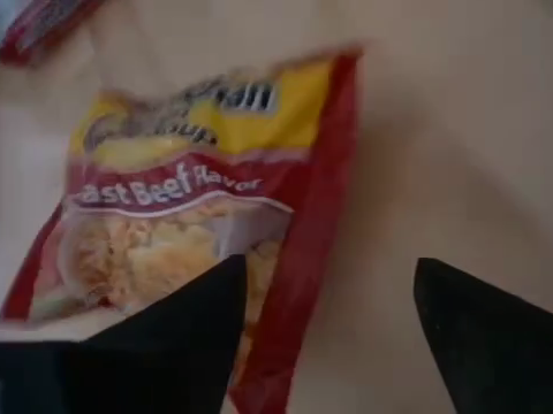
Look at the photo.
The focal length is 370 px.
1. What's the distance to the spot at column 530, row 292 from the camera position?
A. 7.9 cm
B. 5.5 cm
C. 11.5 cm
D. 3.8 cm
C.
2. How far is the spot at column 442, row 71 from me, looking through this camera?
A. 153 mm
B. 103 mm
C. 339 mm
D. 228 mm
A.
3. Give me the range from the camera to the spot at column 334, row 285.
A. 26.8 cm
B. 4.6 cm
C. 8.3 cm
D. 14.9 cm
D.
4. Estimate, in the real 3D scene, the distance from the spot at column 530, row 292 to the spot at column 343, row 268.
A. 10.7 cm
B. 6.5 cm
B.
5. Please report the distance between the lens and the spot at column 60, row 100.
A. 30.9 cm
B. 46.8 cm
A.
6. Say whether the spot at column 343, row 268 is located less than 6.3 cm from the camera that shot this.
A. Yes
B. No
B.
